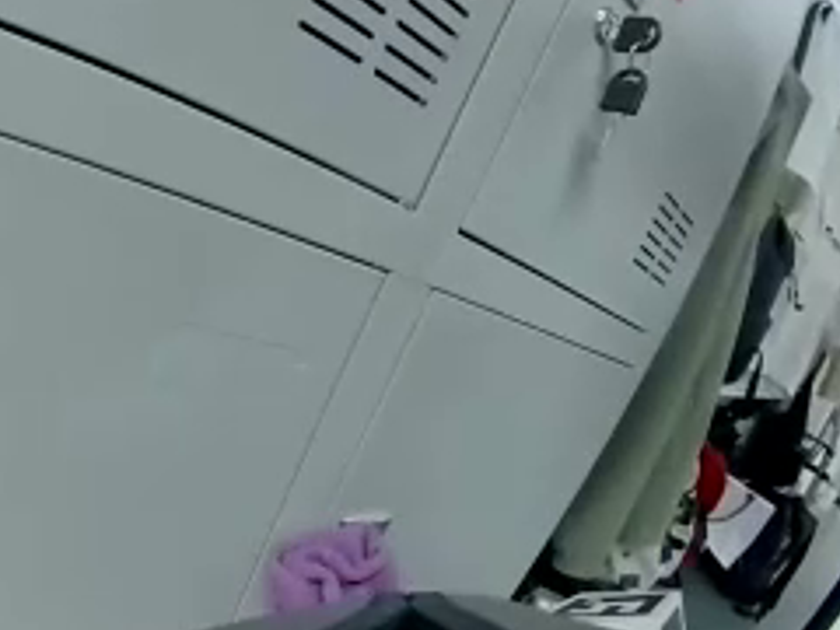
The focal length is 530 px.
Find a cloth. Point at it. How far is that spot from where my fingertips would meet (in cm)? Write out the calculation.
Where the fingertips would meet: pixel (441, 585), depth ≈ 11.0 cm
Cloth: pixel (344, 565), depth ≈ 27.6 cm
Forward = object depth − fingertip depth = 27.6 − 11.0 = 16.6 cm
Right of the fingertips ≈ -4.1 cm
Down from the fingertips ≈ 6.9 cm
Distance = √(forward² + right² + down²) = √(16.6² + (-4.1)² + 6.9²) = 18.4 cm
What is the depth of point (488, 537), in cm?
42.5
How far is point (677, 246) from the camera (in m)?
0.408
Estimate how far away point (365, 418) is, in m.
0.280
